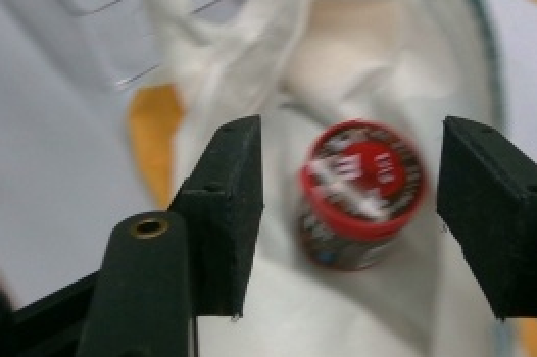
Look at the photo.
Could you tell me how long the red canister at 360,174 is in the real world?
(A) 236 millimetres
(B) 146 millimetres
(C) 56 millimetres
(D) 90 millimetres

(D)

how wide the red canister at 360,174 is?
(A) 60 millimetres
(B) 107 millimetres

(A)

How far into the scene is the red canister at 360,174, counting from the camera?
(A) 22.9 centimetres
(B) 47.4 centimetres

(A)

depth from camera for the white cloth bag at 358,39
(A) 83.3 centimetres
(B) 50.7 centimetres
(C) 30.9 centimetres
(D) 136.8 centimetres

(C)

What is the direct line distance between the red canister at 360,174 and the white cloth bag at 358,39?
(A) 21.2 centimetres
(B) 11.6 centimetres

(B)

